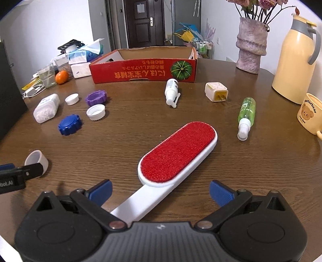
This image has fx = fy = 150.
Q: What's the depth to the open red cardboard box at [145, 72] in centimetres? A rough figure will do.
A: Approx. 39 centimeters.
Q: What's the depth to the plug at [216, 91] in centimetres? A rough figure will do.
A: Approx. 30 centimeters.
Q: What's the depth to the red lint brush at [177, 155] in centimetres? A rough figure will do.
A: Approx. 18 centimeters.
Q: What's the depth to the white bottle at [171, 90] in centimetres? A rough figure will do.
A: Approx. 31 centimeters.
